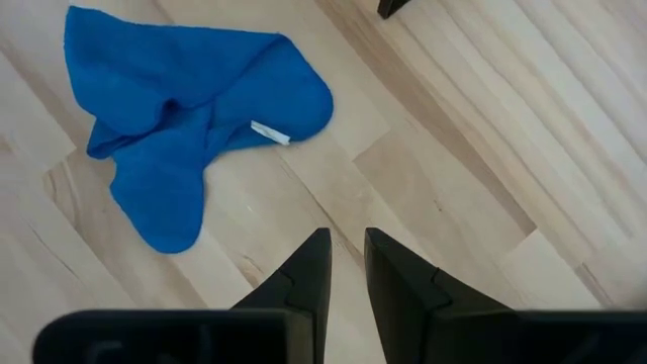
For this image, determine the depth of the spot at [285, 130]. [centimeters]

28.7 centimetres

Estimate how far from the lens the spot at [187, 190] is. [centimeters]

27.3 centimetres

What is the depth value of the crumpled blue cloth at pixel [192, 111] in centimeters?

27.5 centimetres

